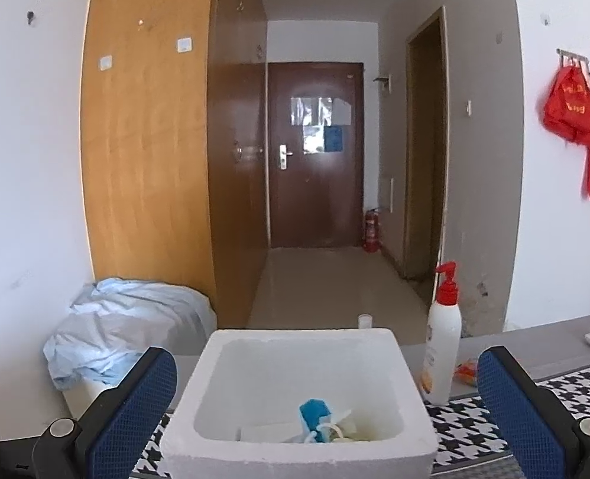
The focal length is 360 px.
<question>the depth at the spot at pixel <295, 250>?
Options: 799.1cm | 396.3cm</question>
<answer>396.3cm</answer>
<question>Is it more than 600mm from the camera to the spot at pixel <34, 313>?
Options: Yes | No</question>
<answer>Yes</answer>
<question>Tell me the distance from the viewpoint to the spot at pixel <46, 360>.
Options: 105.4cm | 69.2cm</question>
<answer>105.4cm</answer>
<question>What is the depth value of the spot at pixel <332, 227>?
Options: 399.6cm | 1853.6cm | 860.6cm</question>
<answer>399.6cm</answer>
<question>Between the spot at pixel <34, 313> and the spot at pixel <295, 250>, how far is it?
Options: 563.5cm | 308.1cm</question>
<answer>308.1cm</answer>
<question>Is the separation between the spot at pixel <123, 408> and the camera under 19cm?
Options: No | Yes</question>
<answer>Yes</answer>
